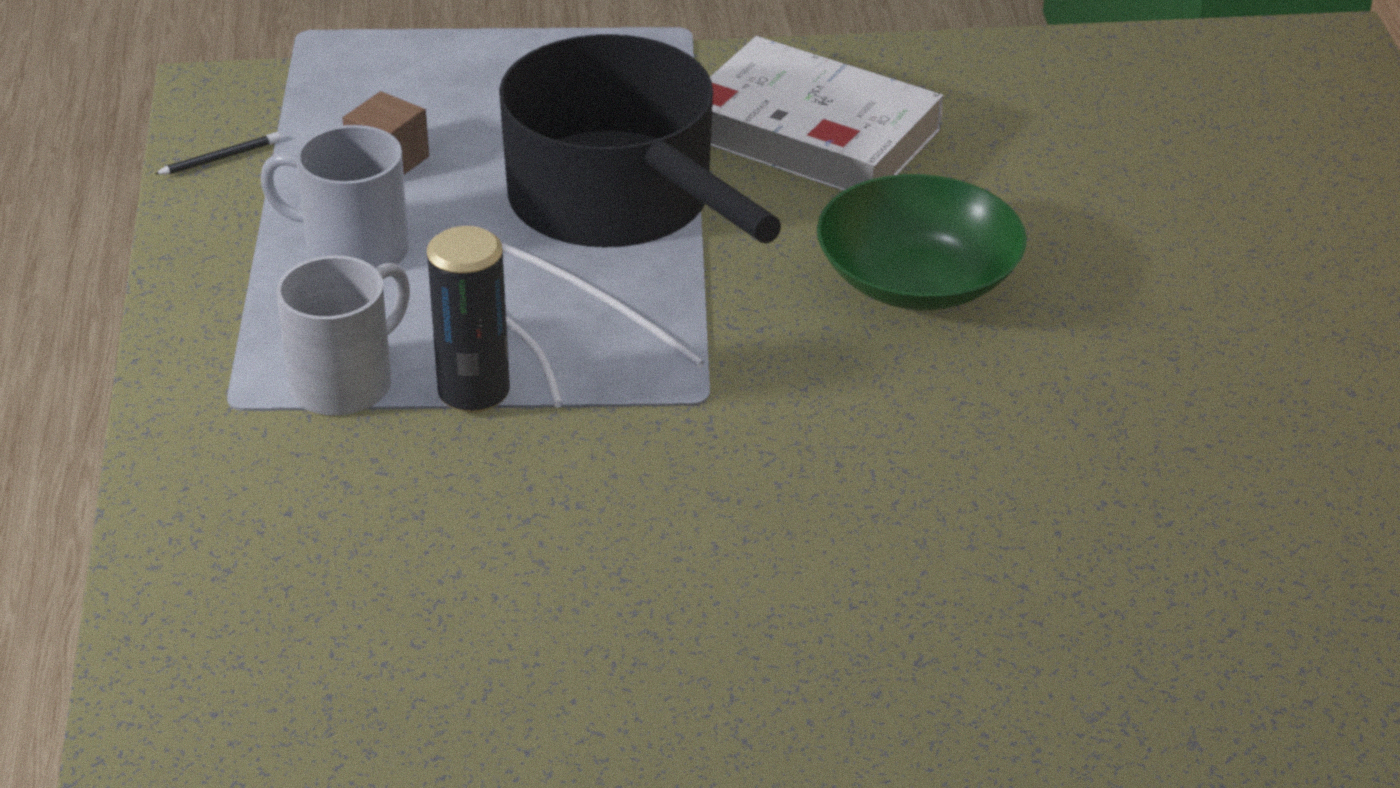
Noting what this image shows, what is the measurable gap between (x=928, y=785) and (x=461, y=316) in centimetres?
47.6

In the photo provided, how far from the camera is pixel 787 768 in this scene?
153.2cm

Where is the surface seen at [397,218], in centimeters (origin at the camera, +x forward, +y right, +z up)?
(190.9, -23.4, 13.6)

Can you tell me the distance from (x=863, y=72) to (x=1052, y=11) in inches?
60.19

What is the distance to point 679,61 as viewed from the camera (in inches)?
78.95

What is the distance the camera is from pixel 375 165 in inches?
76.39

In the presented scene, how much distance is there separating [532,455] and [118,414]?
306 mm

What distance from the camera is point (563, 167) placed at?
6.259 ft

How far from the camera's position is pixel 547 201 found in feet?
6.359

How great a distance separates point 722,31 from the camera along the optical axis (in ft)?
11.708

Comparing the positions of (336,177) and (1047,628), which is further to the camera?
(336,177)

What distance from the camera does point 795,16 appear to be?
3.603m

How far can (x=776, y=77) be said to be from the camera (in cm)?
208.4

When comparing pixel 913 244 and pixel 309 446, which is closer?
pixel 309 446

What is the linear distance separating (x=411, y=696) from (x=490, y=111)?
68.2 centimetres

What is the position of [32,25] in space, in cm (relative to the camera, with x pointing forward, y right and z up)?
(356.5, -96.5, 53.3)

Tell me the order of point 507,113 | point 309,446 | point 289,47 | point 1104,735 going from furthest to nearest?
point 289,47, point 507,113, point 309,446, point 1104,735
